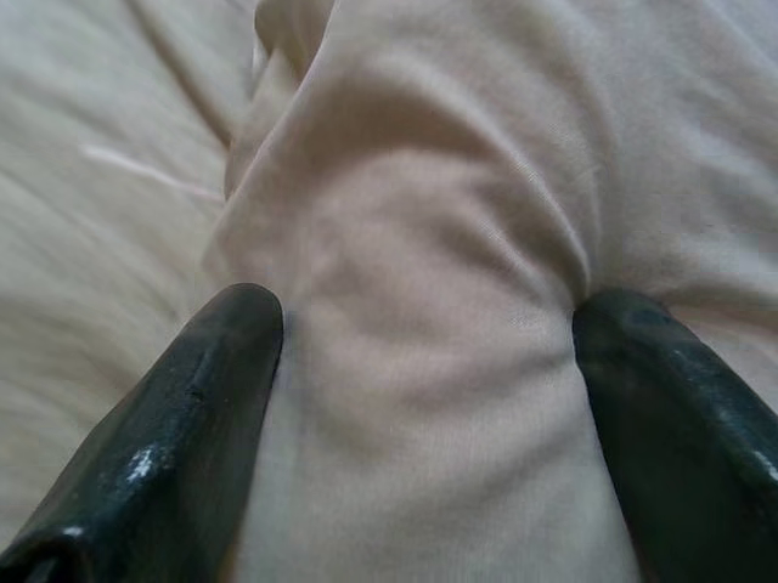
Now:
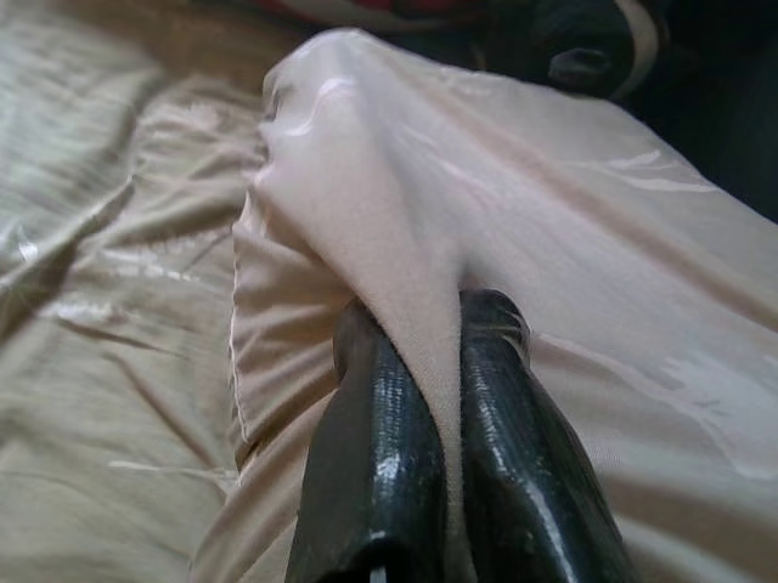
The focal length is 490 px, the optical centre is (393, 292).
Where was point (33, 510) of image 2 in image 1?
out of view
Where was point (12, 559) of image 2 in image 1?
out of view
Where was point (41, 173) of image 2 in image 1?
out of view
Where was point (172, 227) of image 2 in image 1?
out of view
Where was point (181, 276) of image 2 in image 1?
out of view
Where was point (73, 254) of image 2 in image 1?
out of view
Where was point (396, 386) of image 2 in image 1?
moved
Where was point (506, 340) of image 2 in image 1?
on the gripper
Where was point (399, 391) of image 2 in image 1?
moved
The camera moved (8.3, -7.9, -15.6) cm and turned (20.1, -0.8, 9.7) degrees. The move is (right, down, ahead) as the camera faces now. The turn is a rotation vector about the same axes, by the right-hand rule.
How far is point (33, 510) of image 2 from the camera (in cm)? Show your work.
In image 1: out of view, so can't triangulate
Estimated depth ≈ 26.5 cm
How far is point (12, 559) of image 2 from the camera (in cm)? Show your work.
In image 1: out of view, so can't triangulate
Estimated depth ≈ 25.2 cm
